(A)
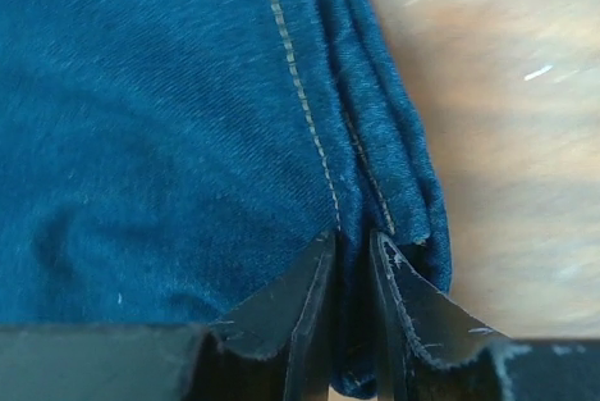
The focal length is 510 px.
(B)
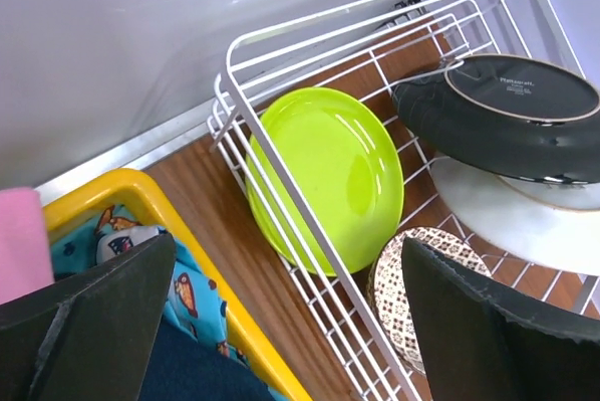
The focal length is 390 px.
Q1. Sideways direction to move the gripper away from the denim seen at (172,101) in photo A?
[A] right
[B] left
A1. [A] right

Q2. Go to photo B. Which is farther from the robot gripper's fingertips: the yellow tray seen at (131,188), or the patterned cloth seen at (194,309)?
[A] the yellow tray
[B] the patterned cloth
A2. [A] the yellow tray

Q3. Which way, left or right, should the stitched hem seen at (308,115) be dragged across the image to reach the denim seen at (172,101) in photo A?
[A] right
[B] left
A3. [B] left

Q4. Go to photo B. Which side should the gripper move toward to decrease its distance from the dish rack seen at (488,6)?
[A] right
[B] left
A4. [A] right

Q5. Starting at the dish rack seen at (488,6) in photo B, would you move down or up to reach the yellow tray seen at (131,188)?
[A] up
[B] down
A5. [B] down

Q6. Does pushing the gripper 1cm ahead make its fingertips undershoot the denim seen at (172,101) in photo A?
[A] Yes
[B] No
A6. [A] Yes

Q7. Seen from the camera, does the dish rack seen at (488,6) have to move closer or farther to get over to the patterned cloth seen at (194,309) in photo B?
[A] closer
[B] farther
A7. [A] closer

